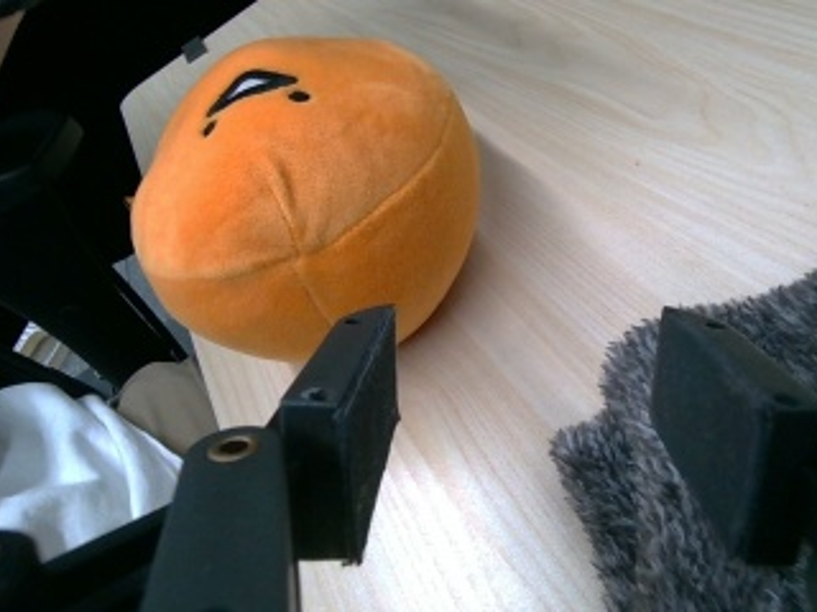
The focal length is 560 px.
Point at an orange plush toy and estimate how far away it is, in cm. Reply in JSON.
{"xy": [305, 210], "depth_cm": 16.2}
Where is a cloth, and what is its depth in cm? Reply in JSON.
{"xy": [49, 470], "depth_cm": 30.7}
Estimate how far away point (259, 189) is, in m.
0.158
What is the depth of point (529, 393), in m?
0.188
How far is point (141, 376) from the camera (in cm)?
39.7
